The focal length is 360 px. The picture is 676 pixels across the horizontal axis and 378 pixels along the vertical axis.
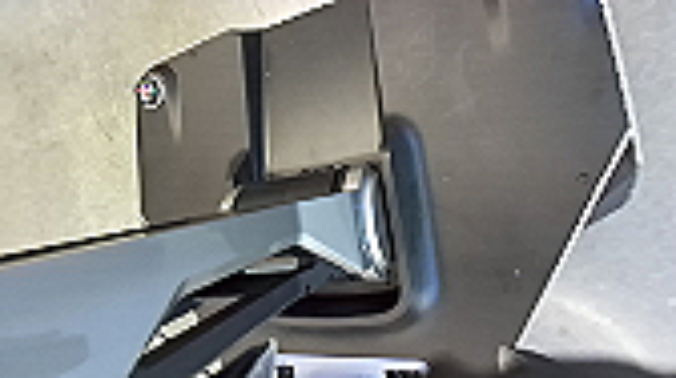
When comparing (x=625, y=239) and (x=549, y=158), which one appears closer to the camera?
(x=549, y=158)

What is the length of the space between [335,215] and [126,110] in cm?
90.1

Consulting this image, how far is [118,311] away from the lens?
14.1 centimetres

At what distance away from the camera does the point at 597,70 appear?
1.120 ft

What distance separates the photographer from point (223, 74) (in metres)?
0.53

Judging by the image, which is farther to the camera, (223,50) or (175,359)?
(223,50)

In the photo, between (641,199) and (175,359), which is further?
(641,199)

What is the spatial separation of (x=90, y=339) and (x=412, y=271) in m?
0.29

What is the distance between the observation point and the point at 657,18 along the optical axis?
0.53 m

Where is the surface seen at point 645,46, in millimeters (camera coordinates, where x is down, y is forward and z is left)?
(-214, 541, -461)

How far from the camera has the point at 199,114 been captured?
54.2 centimetres

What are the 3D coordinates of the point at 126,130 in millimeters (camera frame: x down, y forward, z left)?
(-157, 975, 565)

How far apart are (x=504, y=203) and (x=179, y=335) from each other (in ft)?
1.01

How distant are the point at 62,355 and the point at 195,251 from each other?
0.07m

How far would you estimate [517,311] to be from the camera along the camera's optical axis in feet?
1.15

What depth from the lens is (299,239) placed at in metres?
0.26

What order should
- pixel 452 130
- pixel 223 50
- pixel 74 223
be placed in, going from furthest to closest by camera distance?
pixel 74 223 > pixel 223 50 > pixel 452 130

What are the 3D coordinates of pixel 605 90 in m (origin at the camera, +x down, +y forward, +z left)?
(-0.092, 0.338, -0.250)

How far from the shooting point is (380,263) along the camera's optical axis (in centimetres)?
34.5

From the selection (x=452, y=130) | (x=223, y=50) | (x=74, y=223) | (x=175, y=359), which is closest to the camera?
(x=175, y=359)

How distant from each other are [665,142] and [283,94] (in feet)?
1.86

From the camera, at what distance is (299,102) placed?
0.52m

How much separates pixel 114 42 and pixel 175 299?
1.06m
